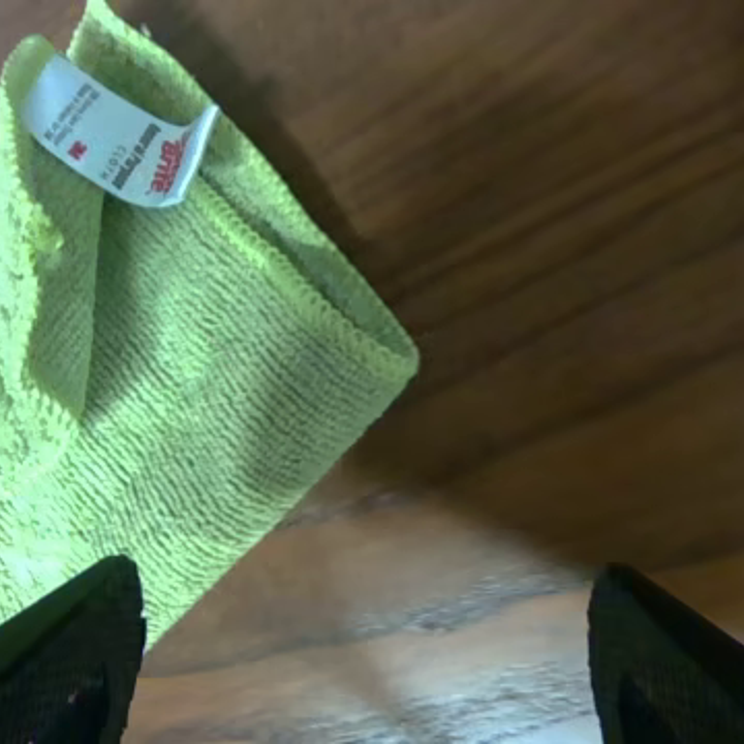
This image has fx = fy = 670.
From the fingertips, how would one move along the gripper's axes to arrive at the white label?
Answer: Left: 42mm; up: 56mm; forward: 57mm
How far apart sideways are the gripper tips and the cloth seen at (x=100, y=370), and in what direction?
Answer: Left: 55mm
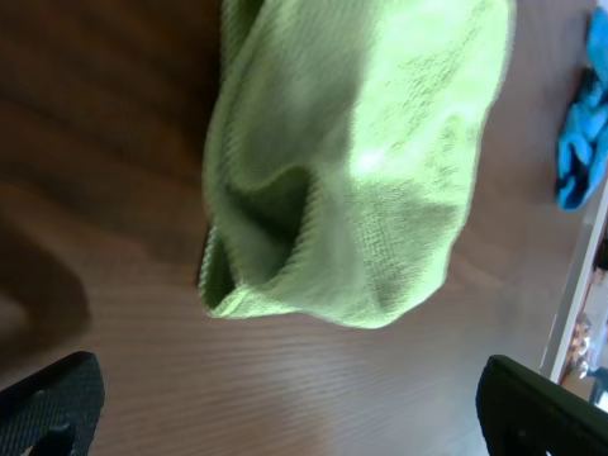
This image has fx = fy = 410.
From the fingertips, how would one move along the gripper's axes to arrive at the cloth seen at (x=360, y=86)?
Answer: Right: 22mm; up: 57mm; forward: 51mm
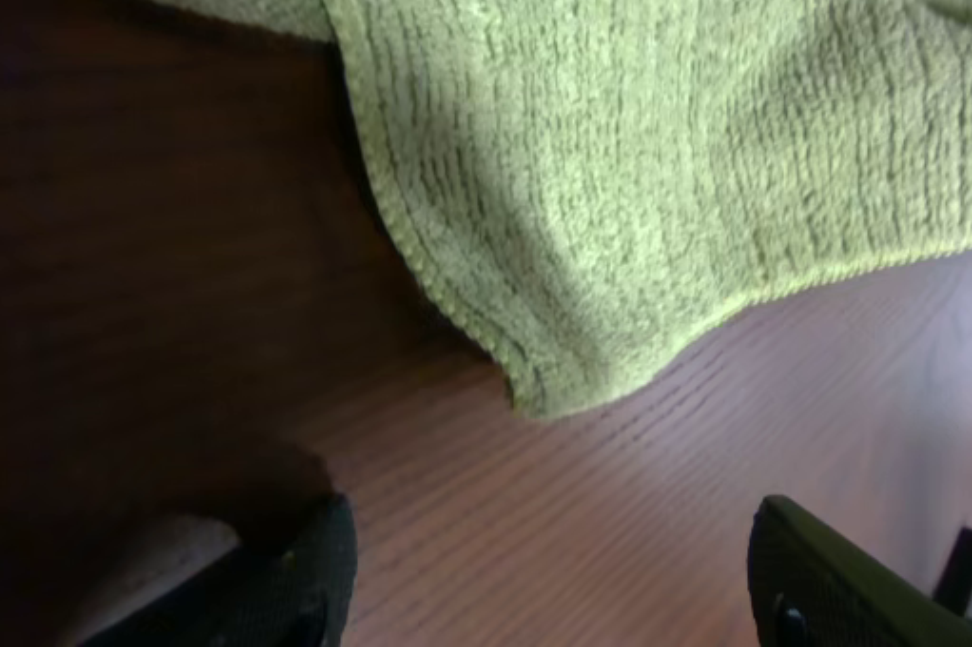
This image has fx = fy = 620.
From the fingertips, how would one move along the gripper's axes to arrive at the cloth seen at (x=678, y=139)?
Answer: Right: 33mm; up: 43mm; forward: 79mm
